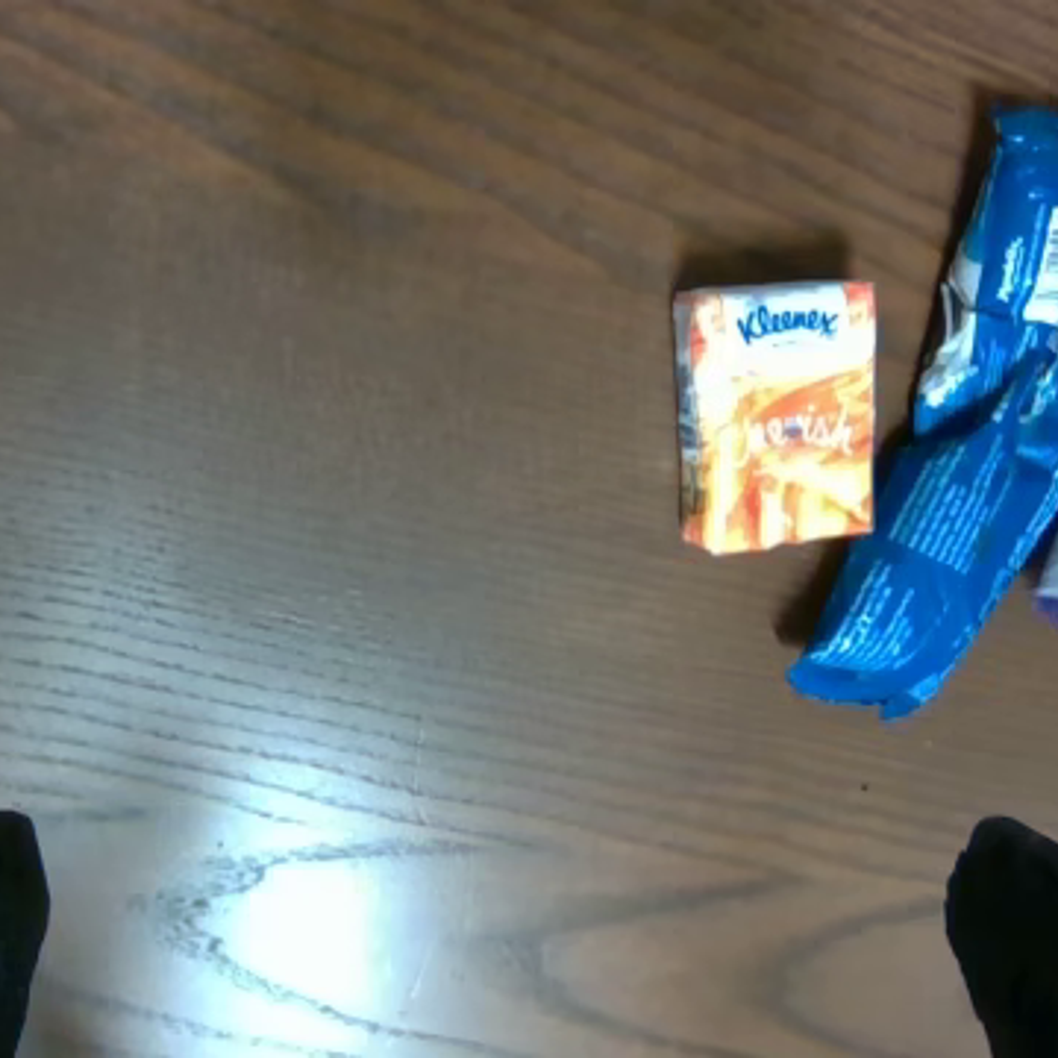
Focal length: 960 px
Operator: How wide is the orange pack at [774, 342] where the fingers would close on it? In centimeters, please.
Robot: 5.5
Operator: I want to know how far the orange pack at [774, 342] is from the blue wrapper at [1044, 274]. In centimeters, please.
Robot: 8.3
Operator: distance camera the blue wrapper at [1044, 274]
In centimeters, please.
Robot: 26.8
